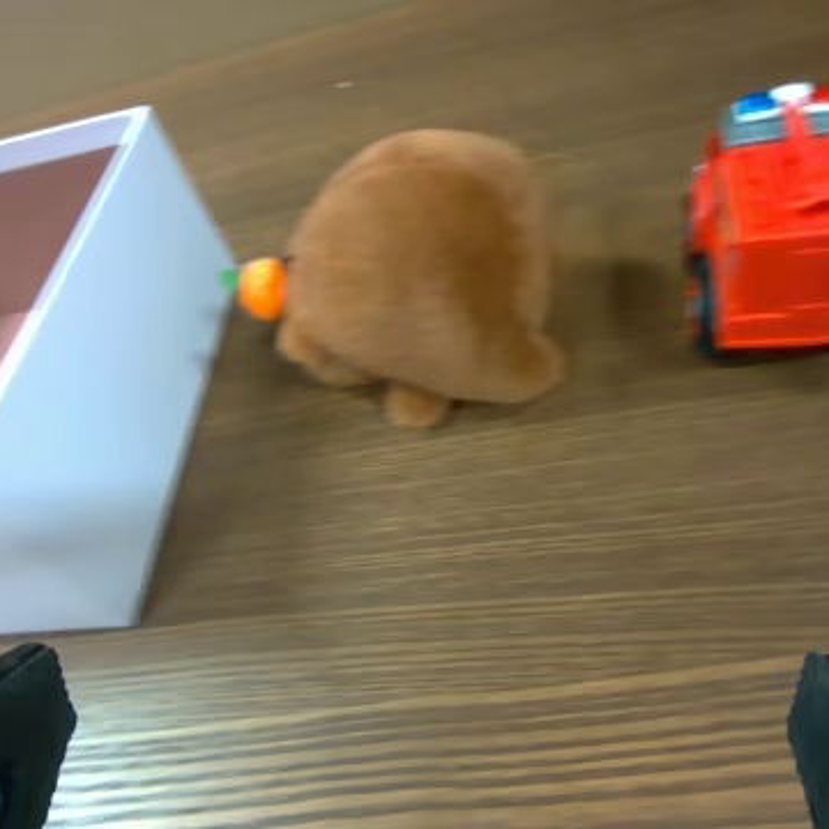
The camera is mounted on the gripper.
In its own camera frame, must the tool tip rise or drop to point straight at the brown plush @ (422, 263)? up
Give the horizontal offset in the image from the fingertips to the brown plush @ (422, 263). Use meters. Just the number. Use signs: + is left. 0.003
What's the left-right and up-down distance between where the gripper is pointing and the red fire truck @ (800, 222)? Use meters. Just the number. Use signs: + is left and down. -0.104, -0.033
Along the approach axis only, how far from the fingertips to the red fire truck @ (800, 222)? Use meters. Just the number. 0.142
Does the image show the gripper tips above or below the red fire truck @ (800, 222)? below
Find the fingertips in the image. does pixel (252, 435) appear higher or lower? higher
